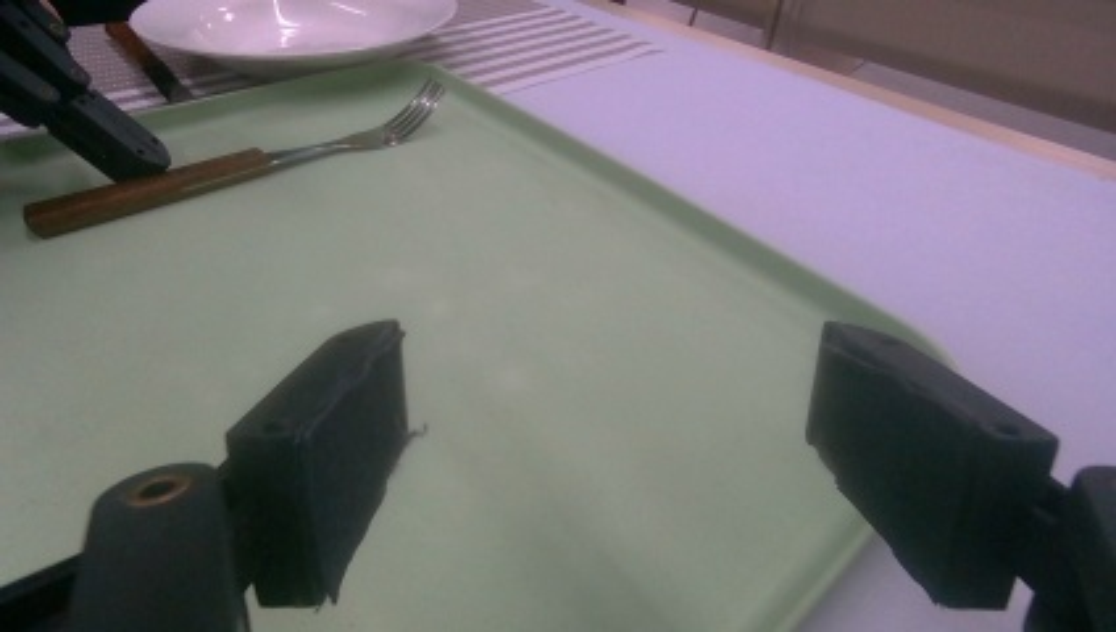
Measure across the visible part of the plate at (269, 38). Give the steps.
Actual span ~ 18.1 cm
Edge pixels: (143, 39), (417, 39)
Apparent span = 417 - 143 = 274 px
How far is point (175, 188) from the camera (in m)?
0.281
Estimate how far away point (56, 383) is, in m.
0.204
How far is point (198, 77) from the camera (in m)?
0.394
